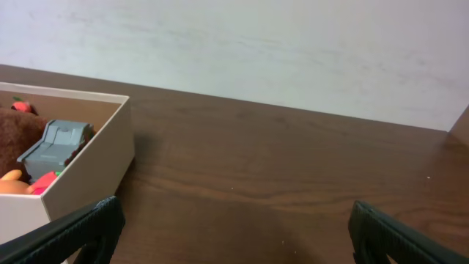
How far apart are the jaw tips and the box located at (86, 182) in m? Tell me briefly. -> About 0.191 m.
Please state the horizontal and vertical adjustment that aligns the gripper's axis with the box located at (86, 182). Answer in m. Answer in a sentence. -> The gripper should go 0.140 m left and 0.068 m down.
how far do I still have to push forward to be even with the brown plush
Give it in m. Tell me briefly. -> 0.178 m or so.
